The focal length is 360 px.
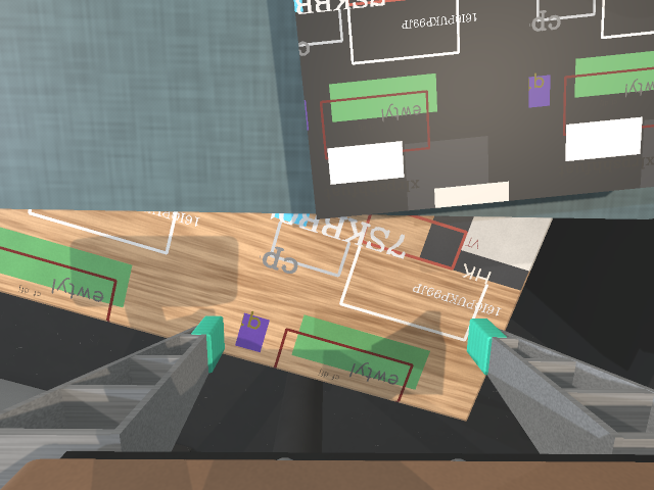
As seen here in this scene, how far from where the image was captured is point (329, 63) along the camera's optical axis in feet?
0.425

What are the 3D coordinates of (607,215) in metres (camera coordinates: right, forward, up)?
(0.131, 0.170, 0.014)

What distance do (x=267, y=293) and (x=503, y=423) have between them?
52.78 inches

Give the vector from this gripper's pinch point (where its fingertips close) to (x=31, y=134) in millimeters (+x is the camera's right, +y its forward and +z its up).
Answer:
(-140, 12, 86)

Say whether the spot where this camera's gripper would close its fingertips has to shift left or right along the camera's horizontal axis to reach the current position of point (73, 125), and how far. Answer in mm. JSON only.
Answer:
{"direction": "left", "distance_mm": 121}

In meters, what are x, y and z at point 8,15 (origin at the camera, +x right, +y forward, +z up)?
(-0.134, 0.153, 0.096)

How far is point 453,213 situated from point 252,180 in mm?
94

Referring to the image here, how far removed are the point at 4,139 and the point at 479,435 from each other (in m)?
1.429

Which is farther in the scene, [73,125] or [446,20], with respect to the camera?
[73,125]

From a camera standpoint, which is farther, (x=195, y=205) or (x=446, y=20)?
(x=195, y=205)

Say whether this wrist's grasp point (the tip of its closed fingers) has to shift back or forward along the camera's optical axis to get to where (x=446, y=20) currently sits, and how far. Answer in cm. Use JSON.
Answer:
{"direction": "back", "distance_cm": 2.3}

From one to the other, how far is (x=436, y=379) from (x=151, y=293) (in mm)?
148

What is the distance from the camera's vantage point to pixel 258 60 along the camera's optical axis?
0.514 feet

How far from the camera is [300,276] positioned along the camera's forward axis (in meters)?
0.175

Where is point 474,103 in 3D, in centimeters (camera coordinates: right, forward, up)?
(5.4, 13.2, 5.1)

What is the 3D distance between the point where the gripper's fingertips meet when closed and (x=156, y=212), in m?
0.103

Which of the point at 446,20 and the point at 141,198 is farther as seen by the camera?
the point at 141,198

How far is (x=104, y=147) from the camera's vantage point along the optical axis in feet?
0.536

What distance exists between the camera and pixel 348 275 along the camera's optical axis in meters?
0.175

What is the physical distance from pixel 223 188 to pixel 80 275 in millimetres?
82

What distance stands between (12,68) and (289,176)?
127 millimetres

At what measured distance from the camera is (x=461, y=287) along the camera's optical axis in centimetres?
17.7

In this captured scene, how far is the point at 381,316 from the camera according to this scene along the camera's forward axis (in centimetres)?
17.9

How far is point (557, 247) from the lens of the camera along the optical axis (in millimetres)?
452

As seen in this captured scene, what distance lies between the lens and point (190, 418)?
1.211 m
